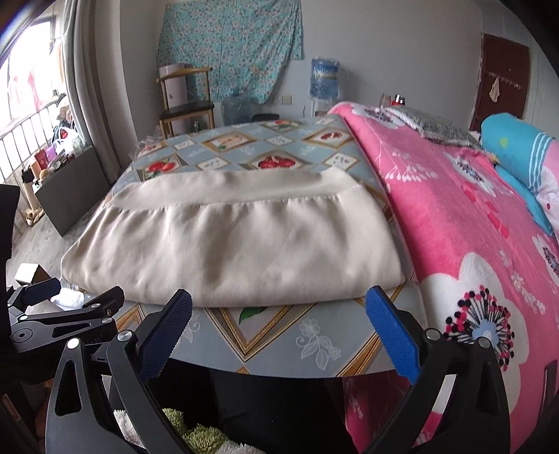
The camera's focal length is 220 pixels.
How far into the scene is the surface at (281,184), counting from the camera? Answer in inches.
13.7 in
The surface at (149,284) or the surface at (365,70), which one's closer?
the surface at (149,284)
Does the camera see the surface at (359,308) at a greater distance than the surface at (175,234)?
no
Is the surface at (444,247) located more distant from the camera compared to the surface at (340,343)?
yes
